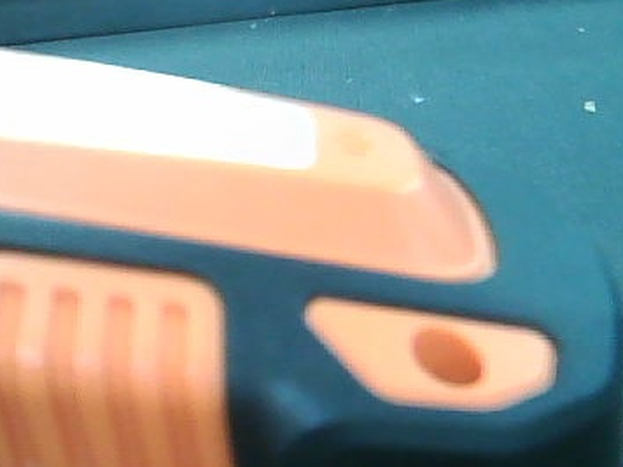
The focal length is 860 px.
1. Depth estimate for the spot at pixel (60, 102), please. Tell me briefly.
The spot at pixel (60, 102) lies at roughly 7.9 centimeters from the camera.
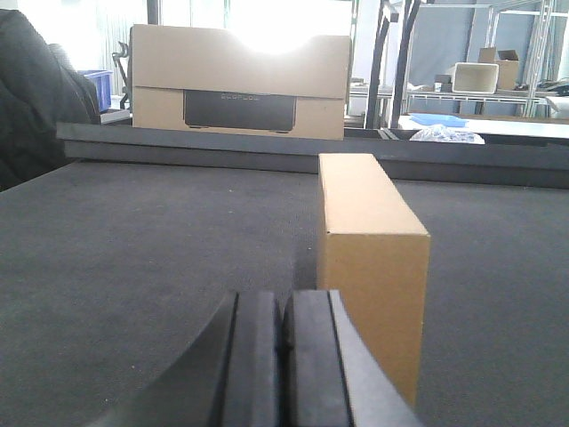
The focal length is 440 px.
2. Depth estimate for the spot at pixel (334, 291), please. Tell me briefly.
The spot at pixel (334, 291) lies at roughly 11.0 centimeters from the camera.
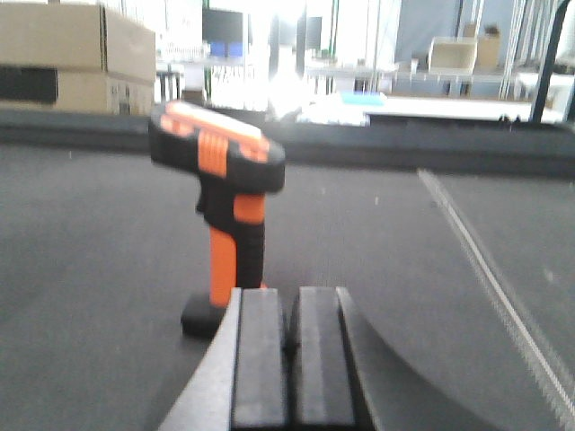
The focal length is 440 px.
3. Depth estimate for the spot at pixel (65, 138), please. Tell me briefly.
The spot at pixel (65, 138) lies at roughly 97.0 centimeters from the camera.
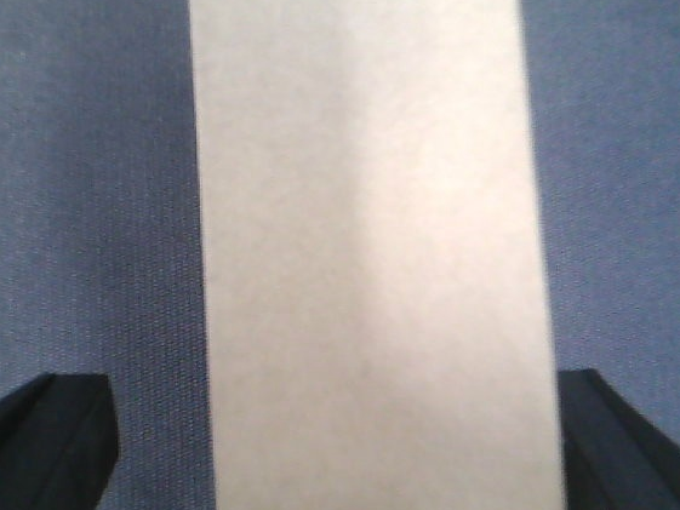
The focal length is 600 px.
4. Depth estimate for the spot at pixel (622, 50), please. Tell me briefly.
The spot at pixel (622, 50) lies at roughly 25.1 centimeters from the camera.
